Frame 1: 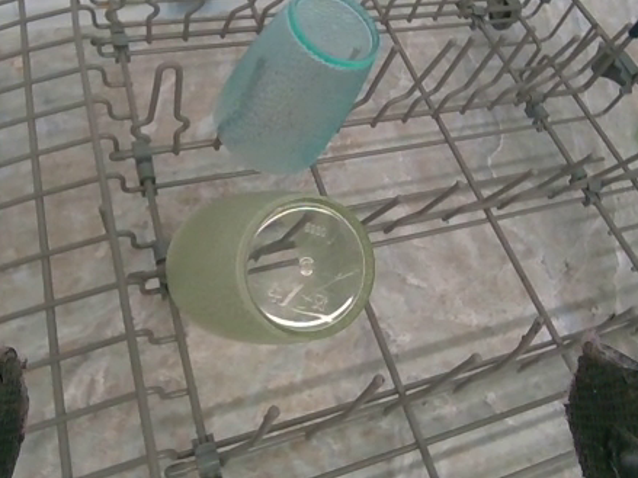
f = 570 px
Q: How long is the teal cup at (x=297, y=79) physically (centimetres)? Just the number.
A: 11.7
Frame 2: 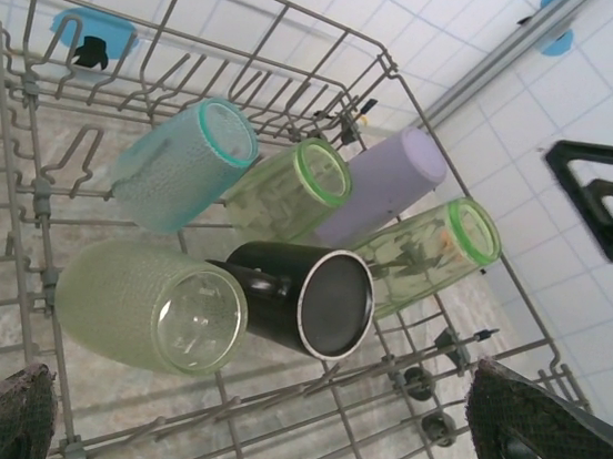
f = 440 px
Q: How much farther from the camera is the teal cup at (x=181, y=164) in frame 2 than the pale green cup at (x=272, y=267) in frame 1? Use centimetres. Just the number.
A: 8.1
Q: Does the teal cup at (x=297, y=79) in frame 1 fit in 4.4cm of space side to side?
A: no
